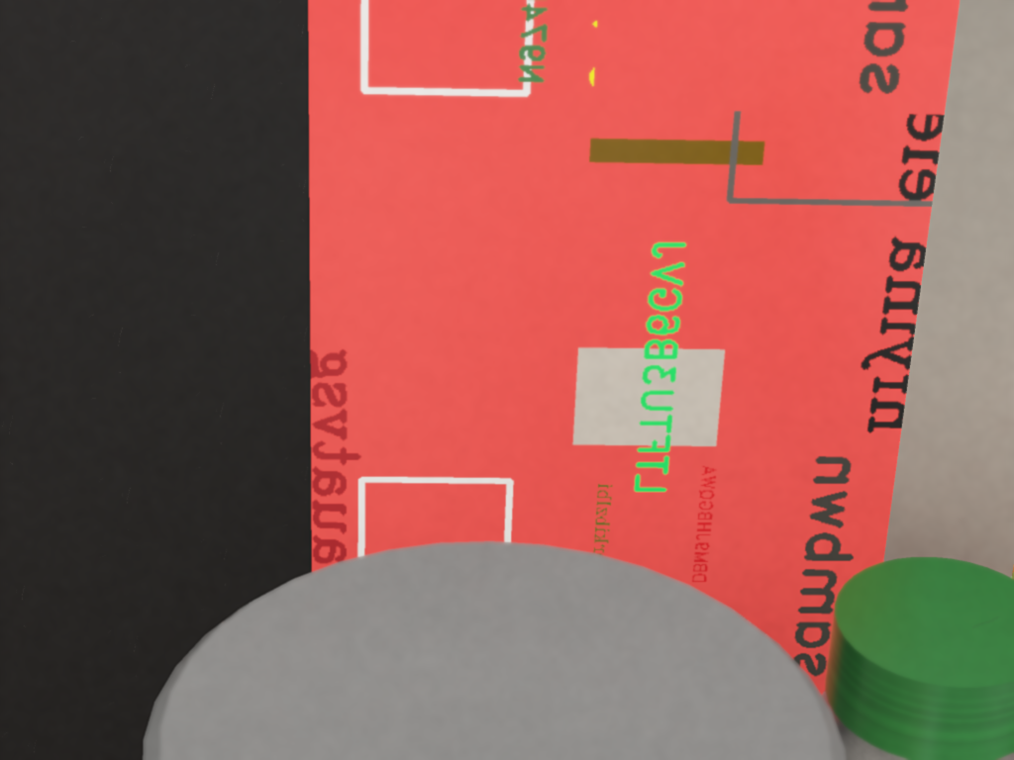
The surface at (x=350, y=163) lies at roughly 393 mm from the camera.
The surface at (x=282, y=64) lies at roughly 1043 mm from the camera.
The surface at (x=421, y=325) lies at roughly 408 mm from the camera.
The surface at (x=629, y=185) lies at roughly 397 mm from the camera.
The surface at (x=971, y=490) lies at roughly 581 mm from the camera.
The surface at (x=930, y=26) lies at roughly 384 mm from the camera.
In camera coordinates, the surface at (x=303, y=496) has a depth of 1169 mm.
In the real scene, the surface at (x=629, y=185) and the surface at (x=303, y=496) are separated by 786 mm, point to point.
